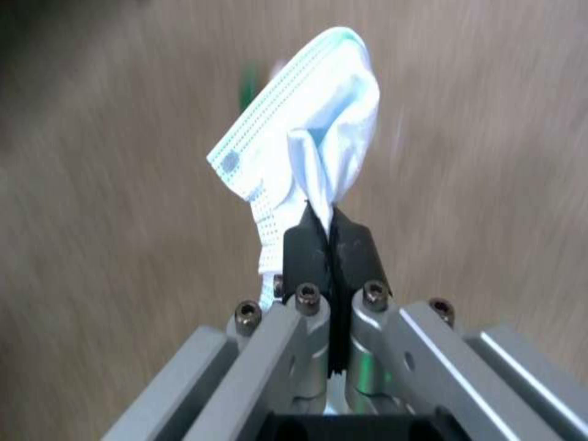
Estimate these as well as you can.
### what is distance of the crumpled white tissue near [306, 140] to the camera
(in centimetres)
12.3 centimetres.

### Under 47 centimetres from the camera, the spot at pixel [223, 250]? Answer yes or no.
Yes.

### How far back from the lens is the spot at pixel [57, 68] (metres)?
0.386 metres.

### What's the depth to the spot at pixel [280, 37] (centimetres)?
33.1 centimetres.

